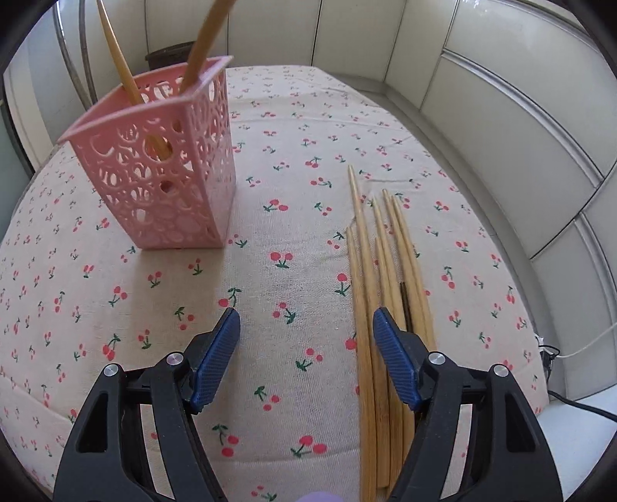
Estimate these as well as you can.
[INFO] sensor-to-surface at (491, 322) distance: 137 mm
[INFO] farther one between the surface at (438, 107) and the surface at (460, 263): the surface at (438, 107)
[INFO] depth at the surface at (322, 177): 195 mm
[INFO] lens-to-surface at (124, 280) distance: 124 mm
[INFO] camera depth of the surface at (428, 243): 170 mm
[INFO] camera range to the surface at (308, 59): 872 mm
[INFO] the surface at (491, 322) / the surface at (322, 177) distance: 183 mm
